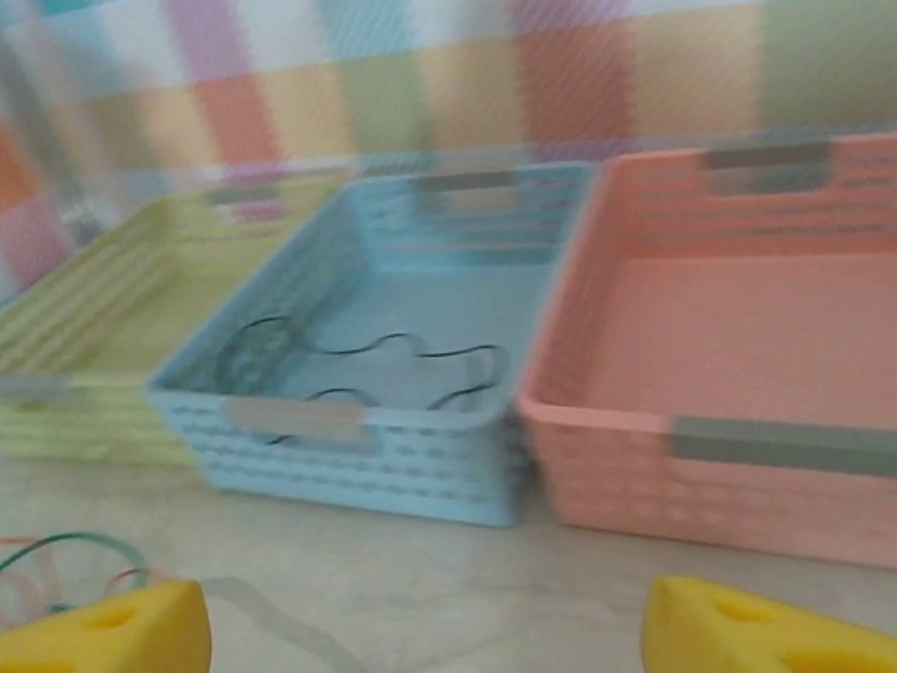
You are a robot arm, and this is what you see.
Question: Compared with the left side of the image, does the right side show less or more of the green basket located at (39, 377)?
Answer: less

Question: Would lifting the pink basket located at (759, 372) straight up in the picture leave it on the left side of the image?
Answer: no

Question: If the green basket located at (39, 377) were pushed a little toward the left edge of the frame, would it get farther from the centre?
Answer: yes

